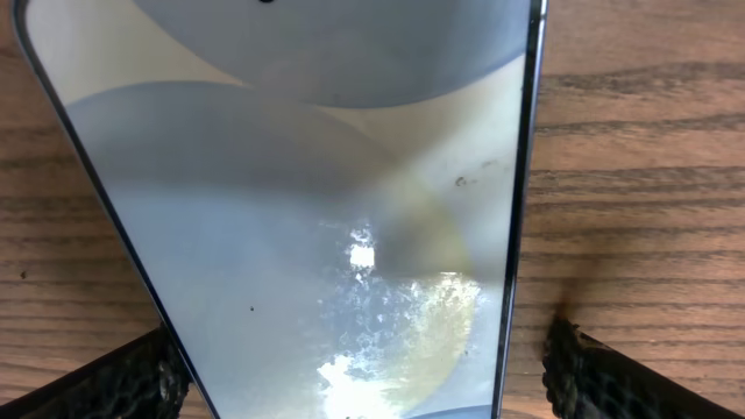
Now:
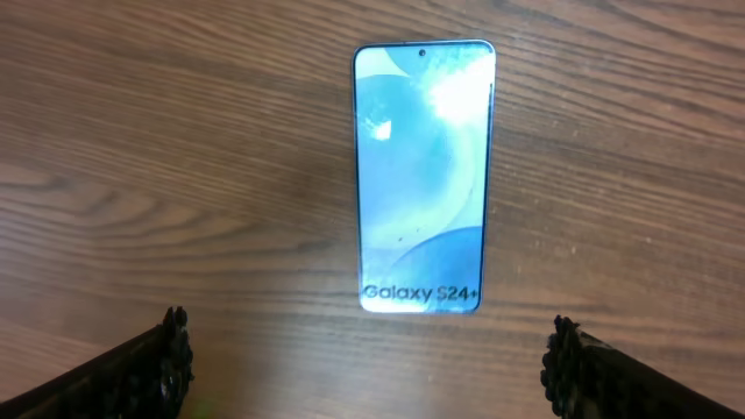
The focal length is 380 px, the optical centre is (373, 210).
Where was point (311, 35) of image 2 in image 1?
out of view
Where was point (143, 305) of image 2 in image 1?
out of view
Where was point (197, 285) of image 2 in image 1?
out of view
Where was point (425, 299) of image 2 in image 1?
out of view
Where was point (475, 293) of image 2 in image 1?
out of view
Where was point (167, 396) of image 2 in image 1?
on the gripper
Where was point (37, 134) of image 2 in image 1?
out of view
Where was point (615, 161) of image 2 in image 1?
out of view
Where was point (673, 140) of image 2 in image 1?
out of view
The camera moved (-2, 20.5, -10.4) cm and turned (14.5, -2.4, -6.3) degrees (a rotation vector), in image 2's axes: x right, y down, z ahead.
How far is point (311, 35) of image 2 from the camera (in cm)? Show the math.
In image 1: out of view, so can't triangulate
Estimated depth ≈ 20.8 cm
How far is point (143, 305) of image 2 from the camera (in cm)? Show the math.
In image 1: out of view, so can't triangulate
Estimated depth ≈ 26.2 cm
